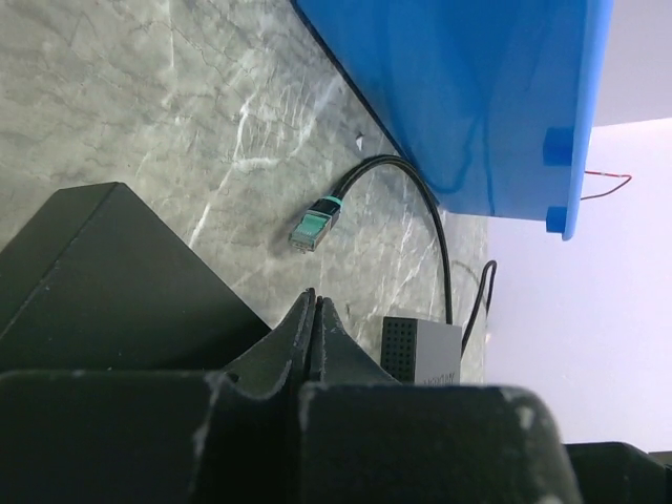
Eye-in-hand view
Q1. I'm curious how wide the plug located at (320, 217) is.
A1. About 1.3 cm

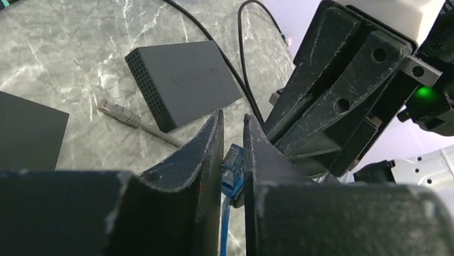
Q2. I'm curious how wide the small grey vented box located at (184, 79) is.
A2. About 9.8 cm

